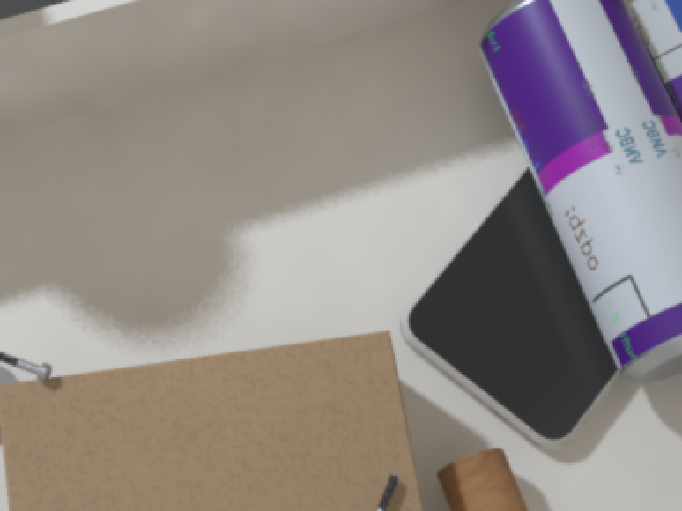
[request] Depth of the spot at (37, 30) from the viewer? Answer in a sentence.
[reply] Its depth is about 488 millimetres.
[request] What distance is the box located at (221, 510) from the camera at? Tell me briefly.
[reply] 474 millimetres or so.
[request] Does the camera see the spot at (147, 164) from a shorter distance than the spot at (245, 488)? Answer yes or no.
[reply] No.
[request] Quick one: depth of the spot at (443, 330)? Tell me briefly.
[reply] About 534 millimetres from the camera.
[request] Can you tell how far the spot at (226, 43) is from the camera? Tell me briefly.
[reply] Maybe 546 millimetres.
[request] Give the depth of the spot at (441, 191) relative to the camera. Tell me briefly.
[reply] Roughly 560 millimetres.
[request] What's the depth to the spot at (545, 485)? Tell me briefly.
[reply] 528 millimetres from the camera.
